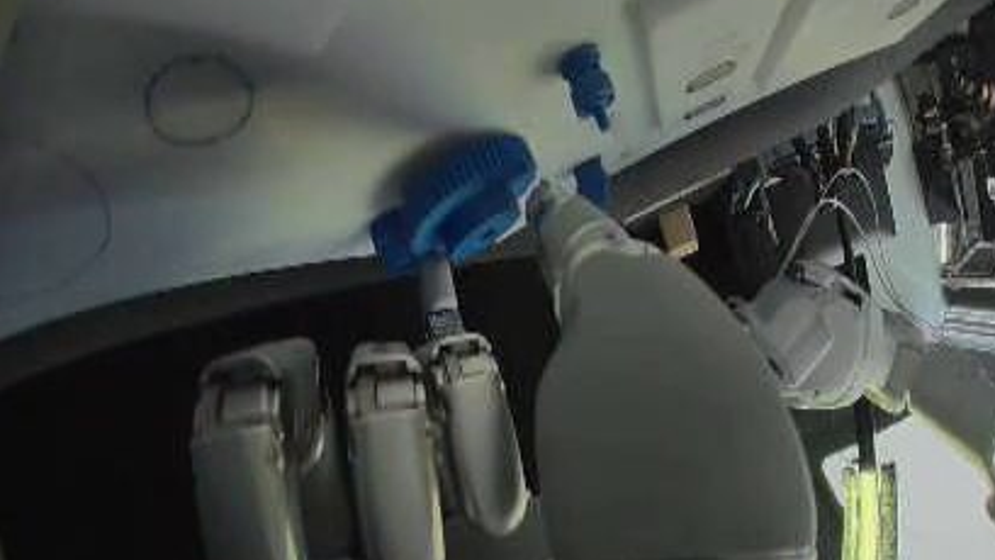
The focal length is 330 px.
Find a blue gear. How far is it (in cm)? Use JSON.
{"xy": [468, 200], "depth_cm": 12.8}
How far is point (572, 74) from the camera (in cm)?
9.5
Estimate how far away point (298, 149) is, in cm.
7.5
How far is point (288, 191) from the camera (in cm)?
8.8
